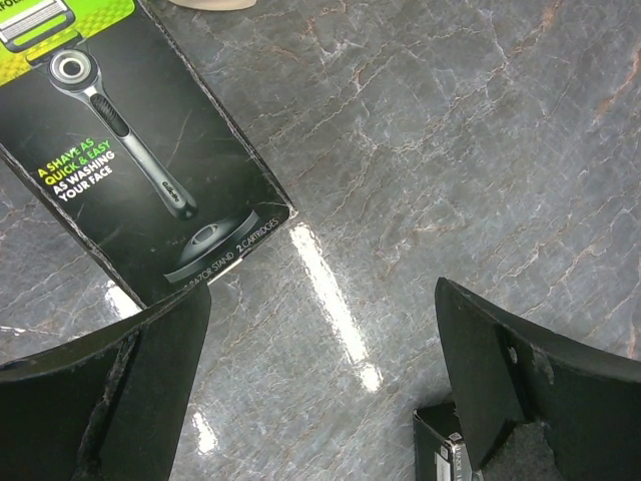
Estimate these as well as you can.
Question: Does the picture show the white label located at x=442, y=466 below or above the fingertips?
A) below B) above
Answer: A) below

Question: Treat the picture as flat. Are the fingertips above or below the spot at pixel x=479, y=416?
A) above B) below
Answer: A) above

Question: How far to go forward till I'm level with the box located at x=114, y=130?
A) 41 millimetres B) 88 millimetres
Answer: B) 88 millimetres

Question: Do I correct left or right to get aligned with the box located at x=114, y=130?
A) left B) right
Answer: A) left

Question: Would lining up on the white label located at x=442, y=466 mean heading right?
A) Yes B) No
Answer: A) Yes

